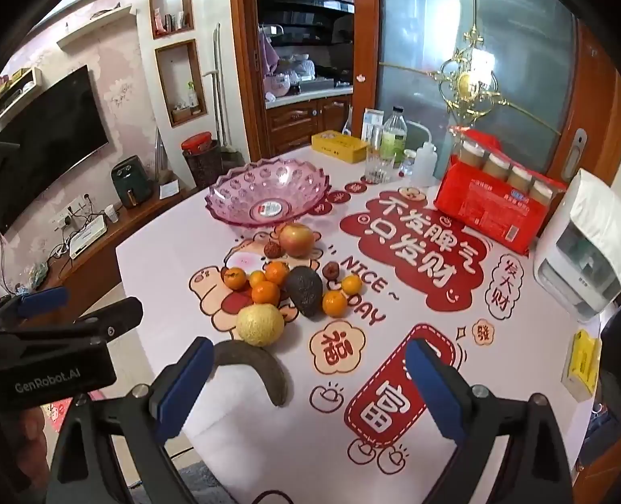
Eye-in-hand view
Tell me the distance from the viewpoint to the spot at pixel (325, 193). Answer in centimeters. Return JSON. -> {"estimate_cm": 48.9}
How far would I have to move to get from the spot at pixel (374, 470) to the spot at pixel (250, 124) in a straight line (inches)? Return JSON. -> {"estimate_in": 62.1}
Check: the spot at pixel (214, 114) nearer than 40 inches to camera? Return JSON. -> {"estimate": false}
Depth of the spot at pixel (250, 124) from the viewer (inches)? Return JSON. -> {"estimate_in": 51.4}
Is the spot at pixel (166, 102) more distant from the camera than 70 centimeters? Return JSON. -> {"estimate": true}
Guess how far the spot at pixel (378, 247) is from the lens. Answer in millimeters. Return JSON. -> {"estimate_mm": 478}
